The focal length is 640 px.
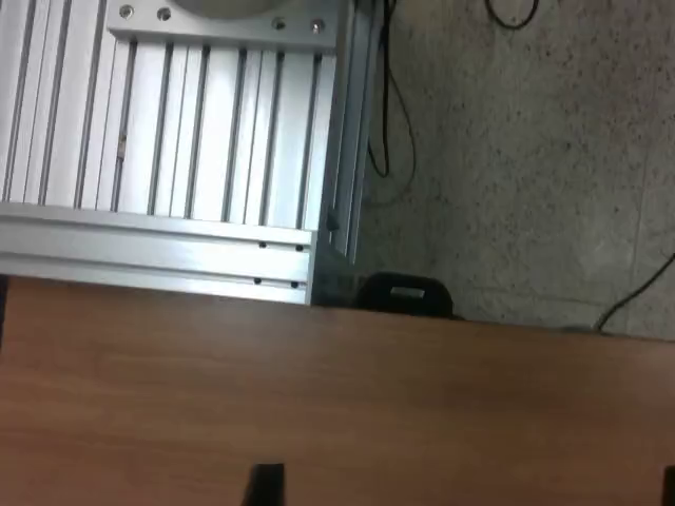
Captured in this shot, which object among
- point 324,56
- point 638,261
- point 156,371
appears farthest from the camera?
point 638,261

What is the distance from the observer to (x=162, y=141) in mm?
525

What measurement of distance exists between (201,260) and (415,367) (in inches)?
7.88

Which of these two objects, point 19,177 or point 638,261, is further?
point 638,261

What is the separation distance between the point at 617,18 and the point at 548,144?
0.945ft

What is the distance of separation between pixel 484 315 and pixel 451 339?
764mm

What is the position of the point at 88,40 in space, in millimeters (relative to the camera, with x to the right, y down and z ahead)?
(-202, -175, 530)

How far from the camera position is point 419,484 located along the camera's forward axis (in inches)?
21.44

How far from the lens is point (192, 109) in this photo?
520 millimetres

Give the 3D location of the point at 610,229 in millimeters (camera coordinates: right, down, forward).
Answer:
(536, -50, 1273)

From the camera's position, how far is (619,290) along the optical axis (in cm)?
126.3

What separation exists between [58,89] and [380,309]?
0.491 meters

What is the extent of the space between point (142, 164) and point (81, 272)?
0.321ft

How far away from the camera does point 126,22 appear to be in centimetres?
50.6

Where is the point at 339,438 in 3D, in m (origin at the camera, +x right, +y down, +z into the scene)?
(0.002, 0.156, 0.551)

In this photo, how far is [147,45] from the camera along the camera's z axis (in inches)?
20.73

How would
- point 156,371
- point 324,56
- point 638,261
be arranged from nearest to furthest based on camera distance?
point 324,56 < point 156,371 < point 638,261

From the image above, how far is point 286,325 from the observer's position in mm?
560

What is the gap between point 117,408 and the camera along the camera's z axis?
1.860 feet

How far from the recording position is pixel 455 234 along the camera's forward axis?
1301mm

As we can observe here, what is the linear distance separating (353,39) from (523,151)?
1.341 feet

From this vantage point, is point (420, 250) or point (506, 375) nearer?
point (506, 375)

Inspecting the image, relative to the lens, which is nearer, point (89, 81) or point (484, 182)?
point (89, 81)
